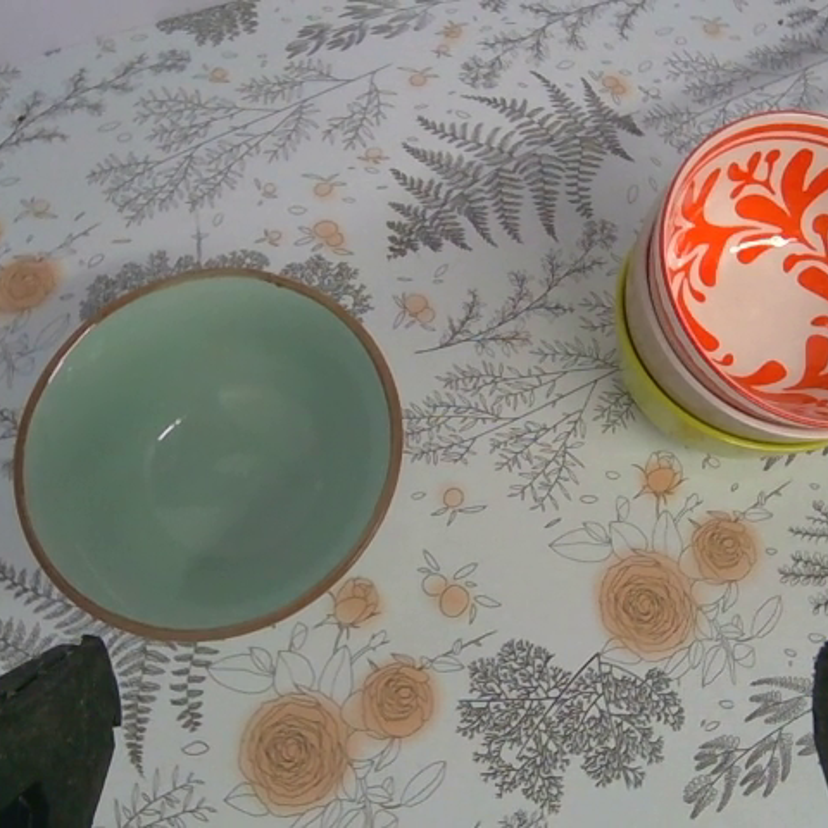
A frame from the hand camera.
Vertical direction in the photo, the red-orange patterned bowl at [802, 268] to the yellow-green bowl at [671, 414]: down.
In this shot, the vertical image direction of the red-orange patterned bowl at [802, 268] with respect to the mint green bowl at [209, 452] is up.
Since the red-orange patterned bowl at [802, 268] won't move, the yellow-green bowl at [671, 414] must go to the right in the image to meet it.
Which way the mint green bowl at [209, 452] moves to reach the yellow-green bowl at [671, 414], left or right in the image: right.
